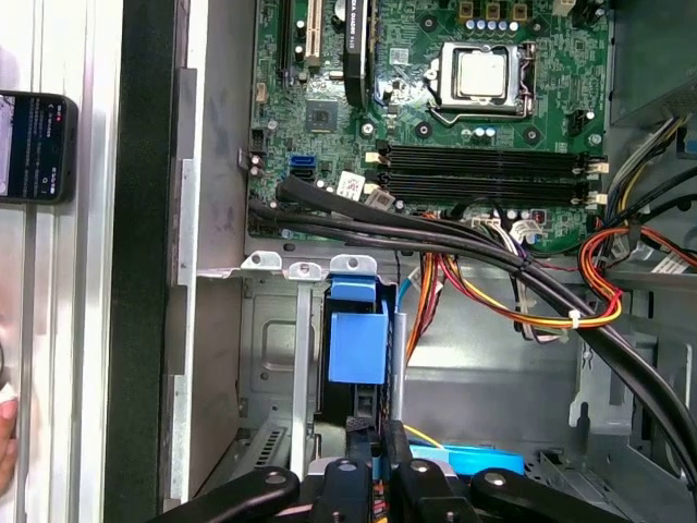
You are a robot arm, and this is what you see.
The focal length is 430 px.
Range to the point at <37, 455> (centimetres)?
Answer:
Roughly 32.7 centimetres
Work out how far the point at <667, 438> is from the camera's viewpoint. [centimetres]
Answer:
Roughly 19.1 centimetres
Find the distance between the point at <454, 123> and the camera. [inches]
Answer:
Roughly 11.7 inches
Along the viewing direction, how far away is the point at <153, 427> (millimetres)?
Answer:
Roughly 145 millimetres
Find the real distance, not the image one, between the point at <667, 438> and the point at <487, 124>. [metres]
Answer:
Roughly 0.211 metres
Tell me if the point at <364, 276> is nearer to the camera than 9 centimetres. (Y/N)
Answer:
N
